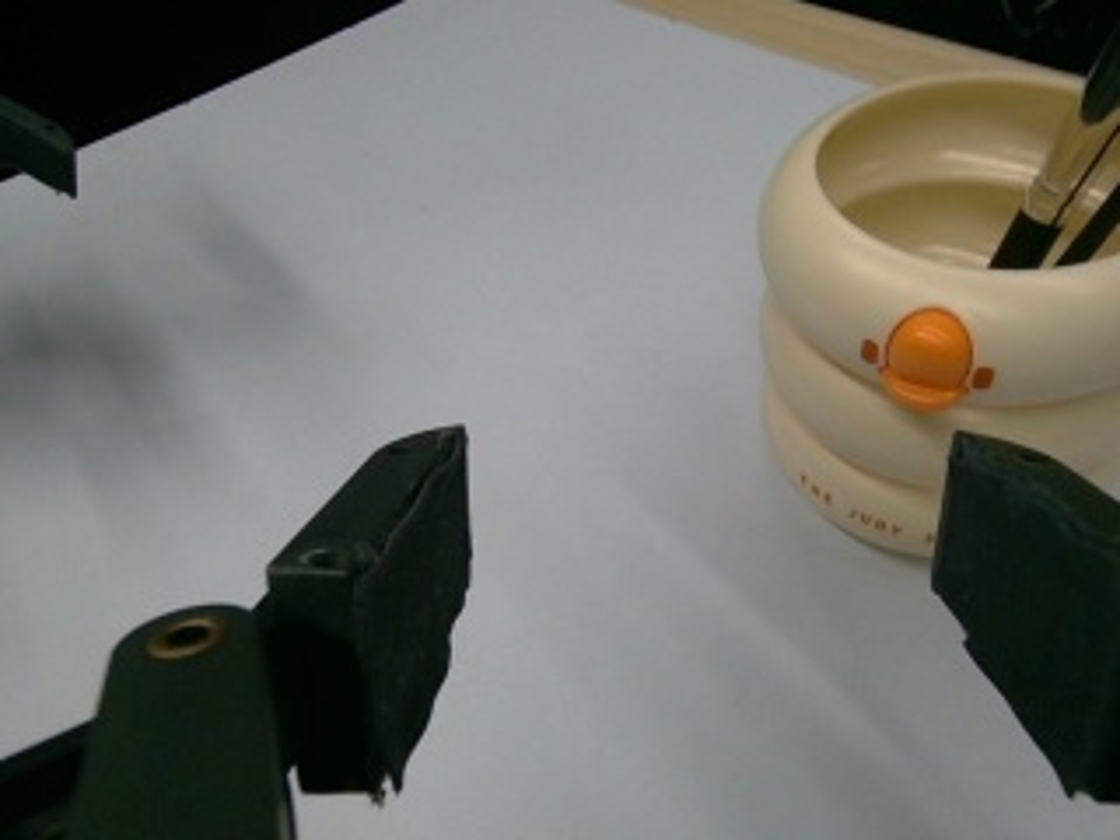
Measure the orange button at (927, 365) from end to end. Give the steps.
Actual size ≈ 2.0 cm
Edges: (927, 309), (927, 407)
Size in pixels = 407 - 309 = 98 px
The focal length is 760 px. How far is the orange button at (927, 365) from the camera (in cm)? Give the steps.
Depth = focal length · actual size / size in pixels = 760 · 2.0 / 98 = 15.5 cm
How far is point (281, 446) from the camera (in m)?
0.289
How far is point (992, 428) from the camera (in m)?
0.166
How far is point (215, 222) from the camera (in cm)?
40.1
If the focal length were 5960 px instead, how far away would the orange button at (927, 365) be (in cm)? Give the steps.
Depth = focal length · actual size / size in pixels = 5960 · 2.0 / 98 = 121.6 cm
